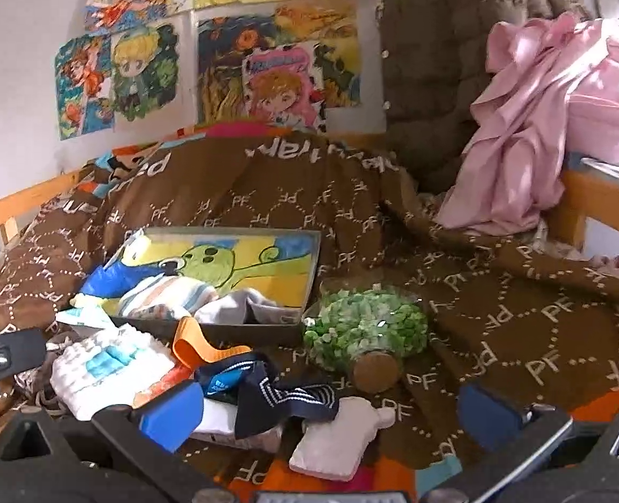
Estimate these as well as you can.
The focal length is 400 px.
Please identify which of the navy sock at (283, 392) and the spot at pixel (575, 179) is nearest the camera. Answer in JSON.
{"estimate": "navy sock at (283, 392)"}
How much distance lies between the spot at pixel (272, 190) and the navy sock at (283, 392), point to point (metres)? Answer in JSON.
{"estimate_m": 0.521}
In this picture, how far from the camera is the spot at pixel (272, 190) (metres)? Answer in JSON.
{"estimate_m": 0.784}
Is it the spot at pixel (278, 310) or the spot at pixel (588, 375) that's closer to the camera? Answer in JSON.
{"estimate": "spot at pixel (588, 375)"}
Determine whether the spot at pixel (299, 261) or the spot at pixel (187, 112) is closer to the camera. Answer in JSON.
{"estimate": "spot at pixel (299, 261)"}
